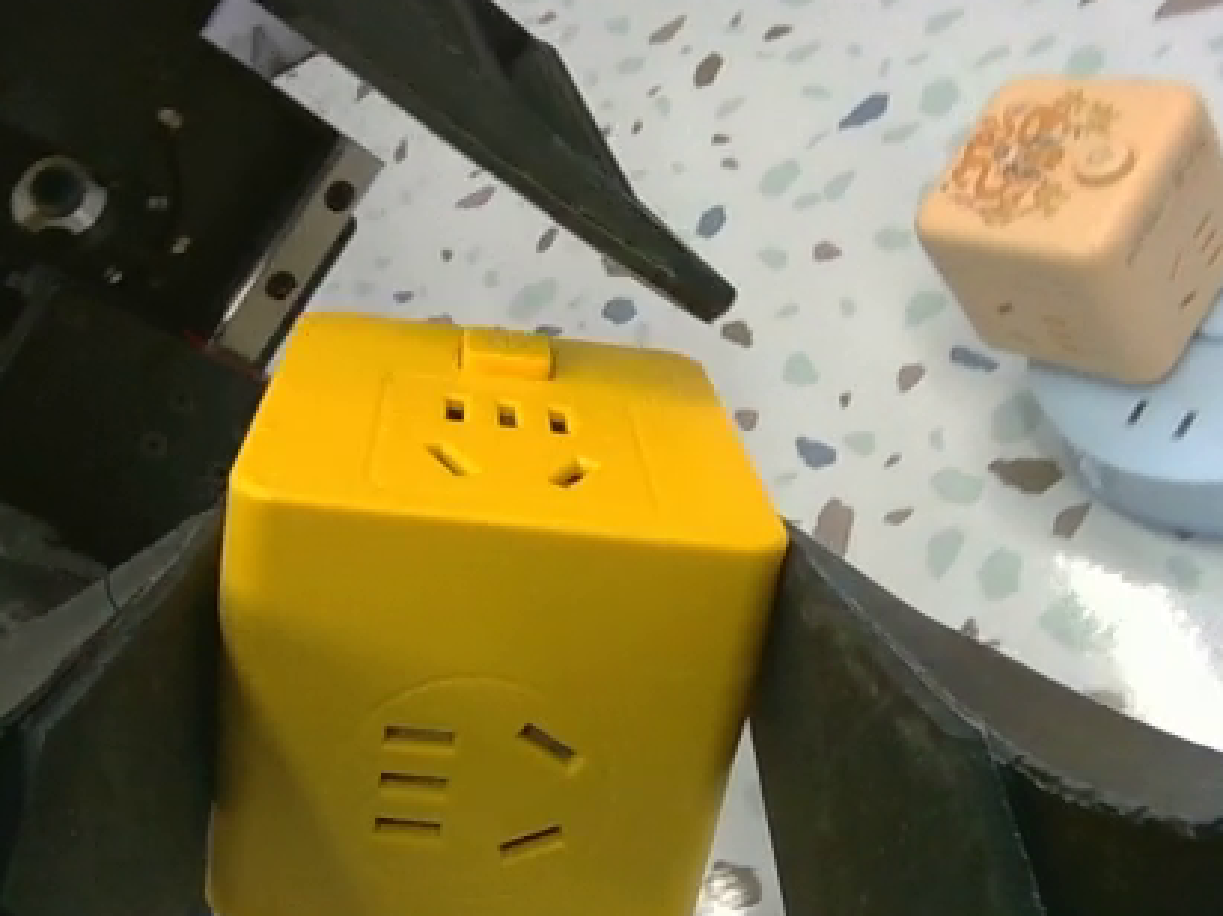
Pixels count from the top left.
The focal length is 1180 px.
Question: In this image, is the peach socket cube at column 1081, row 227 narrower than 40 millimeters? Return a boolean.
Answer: false

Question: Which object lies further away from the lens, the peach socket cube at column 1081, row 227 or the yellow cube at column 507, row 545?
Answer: the peach socket cube

